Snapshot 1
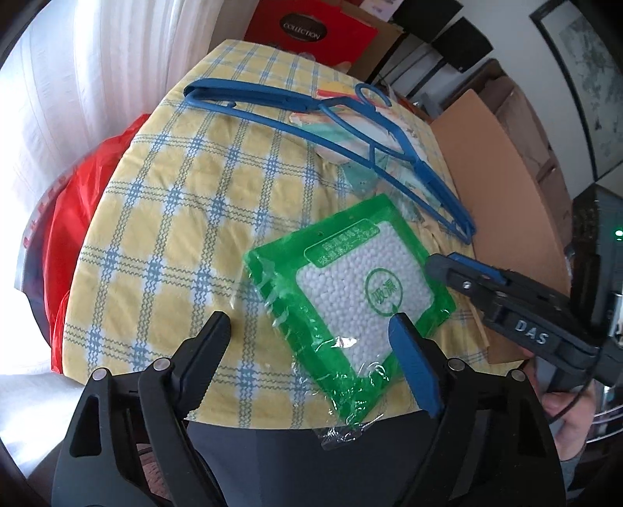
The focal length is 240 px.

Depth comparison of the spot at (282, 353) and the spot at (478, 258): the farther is the spot at (478, 258).
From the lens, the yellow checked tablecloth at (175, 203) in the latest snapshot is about 0.13 metres away.
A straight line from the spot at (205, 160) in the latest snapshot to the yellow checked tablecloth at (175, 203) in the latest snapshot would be 0.04 metres long.
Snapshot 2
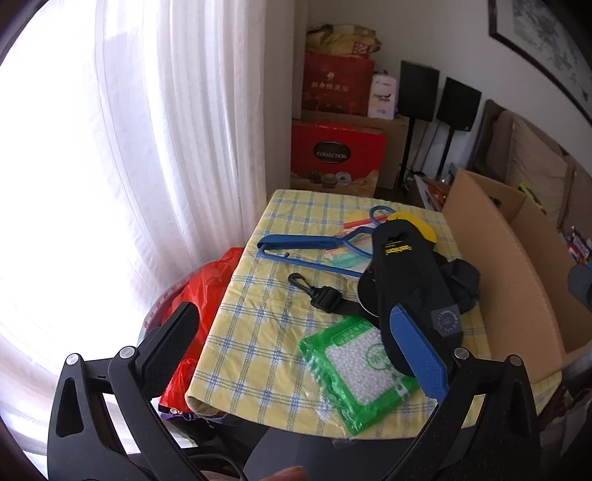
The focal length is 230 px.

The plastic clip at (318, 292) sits 0.27 metres from the camera.
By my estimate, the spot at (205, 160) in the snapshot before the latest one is 0.14 metres from the camera.
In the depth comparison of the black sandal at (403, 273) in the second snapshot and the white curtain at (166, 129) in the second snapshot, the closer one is the black sandal.
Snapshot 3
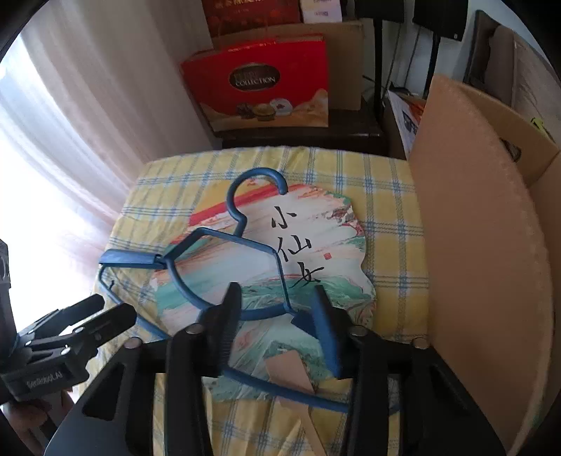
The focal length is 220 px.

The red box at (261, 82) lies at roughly 0.40 metres from the camera.
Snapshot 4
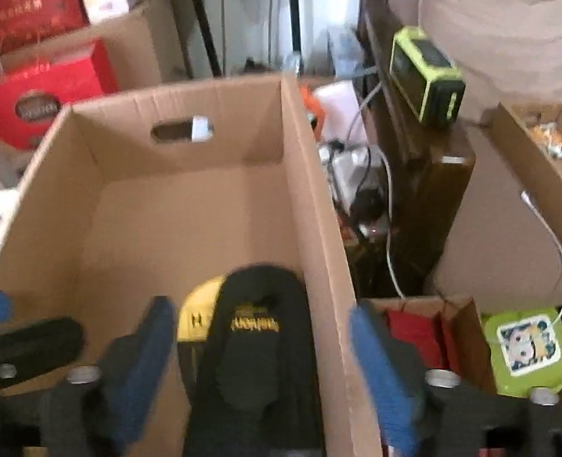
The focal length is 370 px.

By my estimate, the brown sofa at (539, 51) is 0.64 metres from the camera.
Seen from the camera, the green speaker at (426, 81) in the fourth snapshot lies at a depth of 0.43 metres.
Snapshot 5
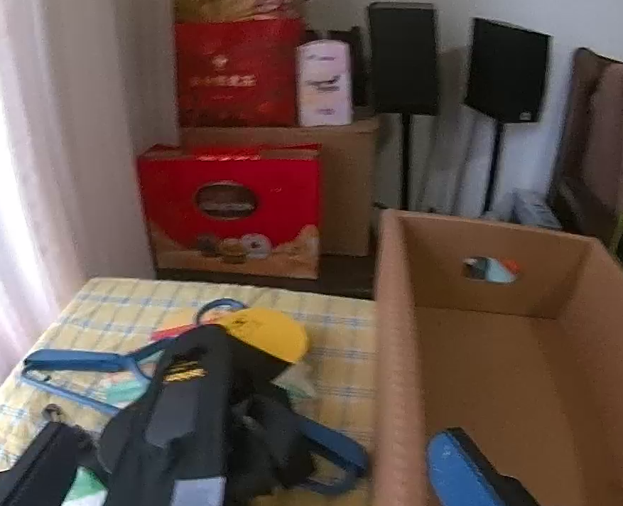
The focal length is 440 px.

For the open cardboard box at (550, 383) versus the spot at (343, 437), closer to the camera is the spot at (343, 437).
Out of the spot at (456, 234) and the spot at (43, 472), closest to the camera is the spot at (43, 472).
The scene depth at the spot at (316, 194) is 0.74 metres.
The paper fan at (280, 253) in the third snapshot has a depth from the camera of 0.17 metres.
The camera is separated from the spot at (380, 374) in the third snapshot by 0.05 metres.
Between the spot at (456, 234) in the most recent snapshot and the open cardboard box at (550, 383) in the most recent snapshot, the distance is 0.17 metres.
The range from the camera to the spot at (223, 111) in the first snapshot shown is 0.15 metres.
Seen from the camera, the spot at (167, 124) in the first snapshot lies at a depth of 0.14 metres.
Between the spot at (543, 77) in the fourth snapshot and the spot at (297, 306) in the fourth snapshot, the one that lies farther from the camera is the spot at (543, 77) in the fourth snapshot.
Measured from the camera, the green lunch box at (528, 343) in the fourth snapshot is 0.55 metres away.
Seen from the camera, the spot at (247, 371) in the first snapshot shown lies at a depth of 0.11 metres.
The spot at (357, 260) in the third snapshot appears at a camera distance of 0.16 metres.
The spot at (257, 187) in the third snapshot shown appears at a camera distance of 0.21 metres.
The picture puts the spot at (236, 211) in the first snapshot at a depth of 0.14 metres.
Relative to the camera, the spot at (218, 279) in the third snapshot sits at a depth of 0.17 metres.
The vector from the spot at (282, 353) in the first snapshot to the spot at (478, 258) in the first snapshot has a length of 0.26 metres.
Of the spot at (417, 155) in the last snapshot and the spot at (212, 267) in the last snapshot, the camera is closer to the spot at (212, 267) in the last snapshot.
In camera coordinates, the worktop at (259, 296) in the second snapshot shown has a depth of 0.28 metres.
